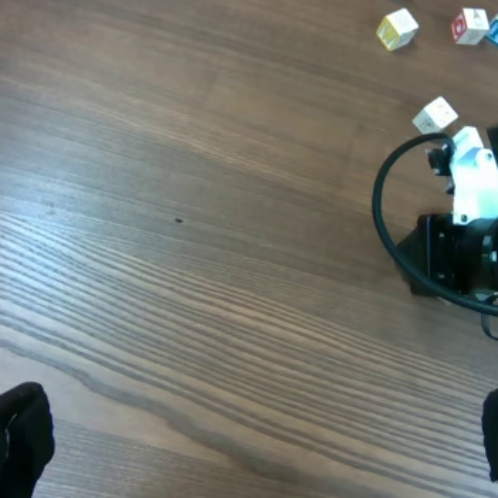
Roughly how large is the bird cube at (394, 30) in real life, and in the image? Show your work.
True size ≈ 4.1 cm
Edges: (381, 37), (415, 20)
Size in pixels = √((415 − 381)² + (37 − 20)²) = 38 px
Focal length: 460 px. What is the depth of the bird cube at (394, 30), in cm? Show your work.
Distance from the camera = focal length × true size ÷ size in pixels = 460 × 4.1 ÷ 38 = 49.6 cm
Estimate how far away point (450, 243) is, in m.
0.362
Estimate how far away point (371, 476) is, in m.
0.411
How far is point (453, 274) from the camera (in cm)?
36.6
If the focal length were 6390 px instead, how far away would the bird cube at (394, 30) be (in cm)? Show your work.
Distance from the camera = focal length × true size ÷ size in pixels = 6390 × 4.1 ÷ 38 = 689.4 cm
